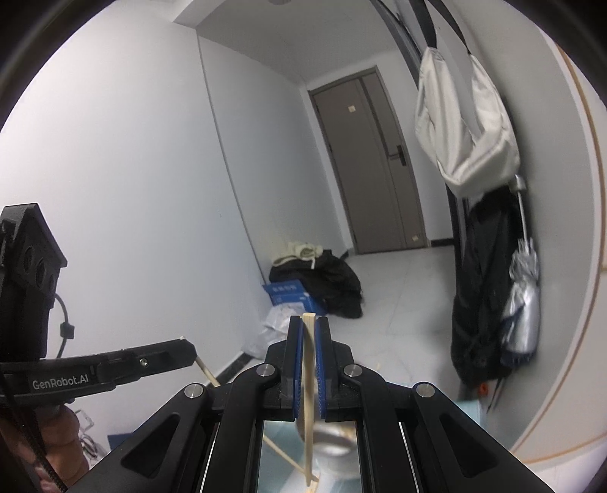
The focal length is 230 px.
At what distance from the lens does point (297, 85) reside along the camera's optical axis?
83.52 inches

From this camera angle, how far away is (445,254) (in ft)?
6.358

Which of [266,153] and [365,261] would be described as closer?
[266,153]

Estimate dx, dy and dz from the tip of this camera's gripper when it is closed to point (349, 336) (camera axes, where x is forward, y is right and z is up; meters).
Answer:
(1.161, 0.230, -0.386)

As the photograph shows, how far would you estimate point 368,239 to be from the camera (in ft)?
8.517

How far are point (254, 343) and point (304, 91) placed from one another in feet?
8.524

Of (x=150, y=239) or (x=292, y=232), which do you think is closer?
(x=150, y=239)

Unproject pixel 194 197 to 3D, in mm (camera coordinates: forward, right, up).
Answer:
(1098, -612, 346)

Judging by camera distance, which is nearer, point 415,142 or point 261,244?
point 261,244

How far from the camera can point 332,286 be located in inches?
54.55

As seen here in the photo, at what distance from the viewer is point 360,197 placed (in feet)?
8.017

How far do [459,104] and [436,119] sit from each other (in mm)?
68

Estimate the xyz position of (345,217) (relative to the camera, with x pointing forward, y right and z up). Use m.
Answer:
(2.588, 0.401, 0.509)

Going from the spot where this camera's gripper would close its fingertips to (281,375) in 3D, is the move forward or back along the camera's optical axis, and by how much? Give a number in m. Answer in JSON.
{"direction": "back", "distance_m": 0.054}

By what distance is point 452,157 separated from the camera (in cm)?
32.0

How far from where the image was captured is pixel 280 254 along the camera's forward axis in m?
1.649

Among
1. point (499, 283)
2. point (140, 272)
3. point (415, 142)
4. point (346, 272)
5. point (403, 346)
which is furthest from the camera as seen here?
point (415, 142)

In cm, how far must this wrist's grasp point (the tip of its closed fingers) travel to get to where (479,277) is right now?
36.7

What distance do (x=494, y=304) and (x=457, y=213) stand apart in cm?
55.3

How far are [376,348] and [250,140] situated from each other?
1.578 metres

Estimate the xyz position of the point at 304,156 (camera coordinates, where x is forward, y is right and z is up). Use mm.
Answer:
(2108, -53, 1031)

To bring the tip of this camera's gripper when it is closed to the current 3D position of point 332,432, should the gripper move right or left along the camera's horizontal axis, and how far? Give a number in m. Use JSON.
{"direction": "right", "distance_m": 0.028}

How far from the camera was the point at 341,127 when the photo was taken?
2.203 metres

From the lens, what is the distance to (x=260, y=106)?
1.603m

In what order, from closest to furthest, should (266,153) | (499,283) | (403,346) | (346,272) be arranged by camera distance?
(499,283), (403,346), (346,272), (266,153)

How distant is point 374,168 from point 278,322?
181.8 centimetres

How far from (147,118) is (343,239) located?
225.2 cm
